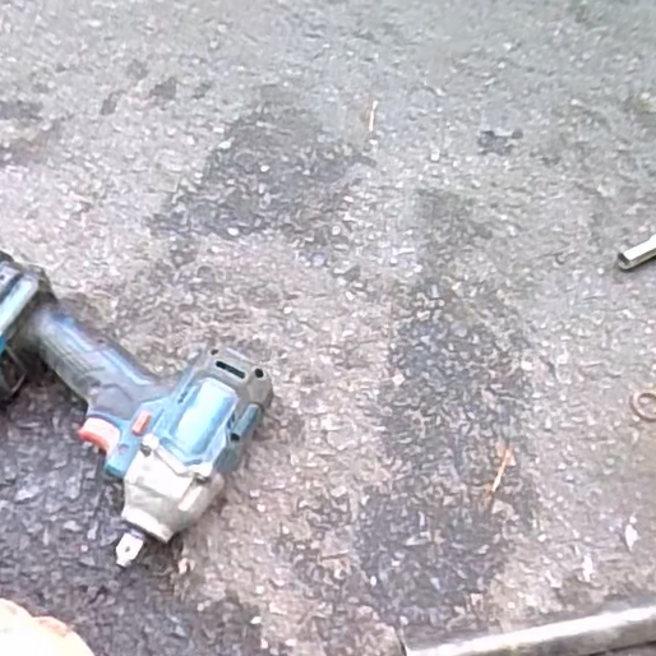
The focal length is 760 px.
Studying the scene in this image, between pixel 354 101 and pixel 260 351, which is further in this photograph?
pixel 354 101

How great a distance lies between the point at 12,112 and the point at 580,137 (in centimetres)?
50.2

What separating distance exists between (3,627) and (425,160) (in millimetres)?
475

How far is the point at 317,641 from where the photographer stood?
0.472 meters

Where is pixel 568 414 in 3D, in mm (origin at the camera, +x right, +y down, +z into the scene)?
(175, 63, 550)

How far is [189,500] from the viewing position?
463mm

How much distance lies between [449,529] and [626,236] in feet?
0.949

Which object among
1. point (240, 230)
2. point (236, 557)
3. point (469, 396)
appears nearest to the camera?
point (236, 557)

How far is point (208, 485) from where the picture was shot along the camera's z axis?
0.469 metres

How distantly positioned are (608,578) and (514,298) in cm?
21.6

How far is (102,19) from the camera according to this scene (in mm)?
720

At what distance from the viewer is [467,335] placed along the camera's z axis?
1.900 ft

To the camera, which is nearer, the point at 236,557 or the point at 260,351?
the point at 236,557

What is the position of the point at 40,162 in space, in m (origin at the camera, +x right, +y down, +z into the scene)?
(-0.243, -0.139, 0.639)

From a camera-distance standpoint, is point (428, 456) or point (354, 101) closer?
point (428, 456)

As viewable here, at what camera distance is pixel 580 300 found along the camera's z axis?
1.947ft

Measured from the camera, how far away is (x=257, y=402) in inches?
19.74

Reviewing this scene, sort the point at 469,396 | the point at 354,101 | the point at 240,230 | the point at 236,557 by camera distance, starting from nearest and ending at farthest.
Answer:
the point at 236,557 → the point at 469,396 → the point at 240,230 → the point at 354,101

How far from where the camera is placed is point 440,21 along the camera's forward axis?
0.756 m

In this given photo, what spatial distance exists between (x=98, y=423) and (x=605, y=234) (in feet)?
1.394

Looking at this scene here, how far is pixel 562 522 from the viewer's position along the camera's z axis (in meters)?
0.513

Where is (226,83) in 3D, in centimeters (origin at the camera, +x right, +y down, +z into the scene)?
(-9.2, -22.2, 68.9)

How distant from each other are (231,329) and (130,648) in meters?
0.230
